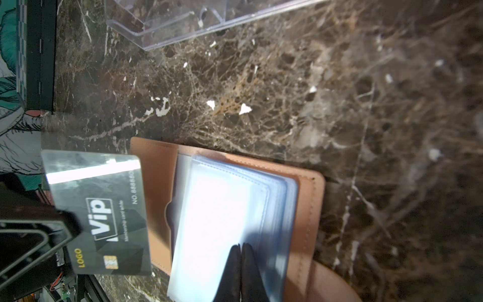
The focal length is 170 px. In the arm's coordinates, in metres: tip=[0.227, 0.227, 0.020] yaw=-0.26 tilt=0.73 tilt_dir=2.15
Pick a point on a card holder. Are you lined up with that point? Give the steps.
Card holder: pixel (308, 209)
Spot straight below the gripper: (250, 243)
Offset right in the picture ~ 0.034 m
Offset up in the picture ~ 0.027 m
Picture right, in the arm's axes = (cos(yaw), sin(yaw)) = (cos(-0.26), sin(-0.26)) = (0.966, -0.257)
Picture up, in the arm's axes = (-sin(yaw), cos(yaw)) = (0.257, 0.966)
Move = offset right * picture right + offset up * picture up = 0.034 * (0.966, -0.257) + 0.027 * (0.257, 0.966) = (0.040, 0.017) m
New position = tip + move = (0.227, 0.227) + (0.040, 0.017) = (0.267, 0.244) m
Distance to move = sqrt(0.040**2 + 0.017**2) = 0.043 m
Lined up (within 0.02 m)? 0.043 >= 0.02, so no
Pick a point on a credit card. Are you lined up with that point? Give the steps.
Credit card: pixel (102, 209)
Spot straight below the gripper: (250, 243)
Offset right in the picture ~ -0.078 m
Offset up in the picture ~ 0.018 m
Picture right, in the arm's axes = (cos(yaw), sin(yaw)) = (cos(-0.26), sin(-0.26)) = (0.966, -0.257)
Picture up, in the arm's axes = (-sin(yaw), cos(yaw)) = (0.257, 0.966)
Move = offset right * picture right + offset up * picture up = -0.078 * (0.966, -0.257) + 0.018 * (0.257, 0.966) = (-0.071, 0.037) m
New position = tip + move = (0.227, 0.227) + (-0.071, 0.037) = (0.156, 0.264) m
Distance to move = sqrt((-0.071)**2 + 0.037**2) = 0.080 m
Lined up (within 0.02 m)? 0.080 >= 0.02, so no
